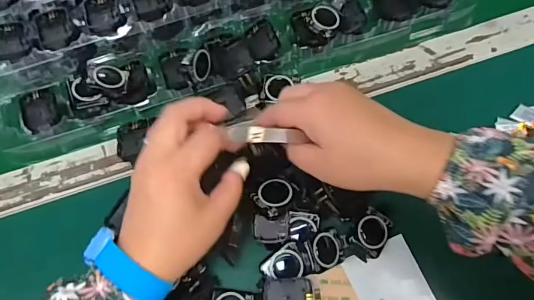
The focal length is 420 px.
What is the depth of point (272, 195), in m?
0.35
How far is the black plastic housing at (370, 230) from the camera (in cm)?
35.8
